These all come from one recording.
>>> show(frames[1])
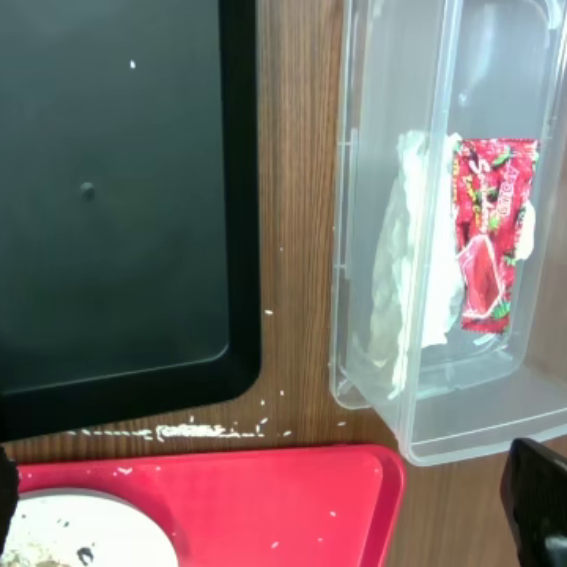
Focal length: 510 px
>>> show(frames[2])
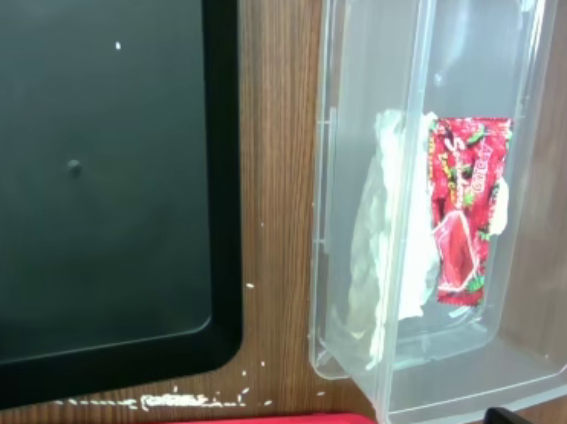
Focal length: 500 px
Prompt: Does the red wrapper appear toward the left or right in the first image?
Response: right

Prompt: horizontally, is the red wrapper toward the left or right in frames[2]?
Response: right

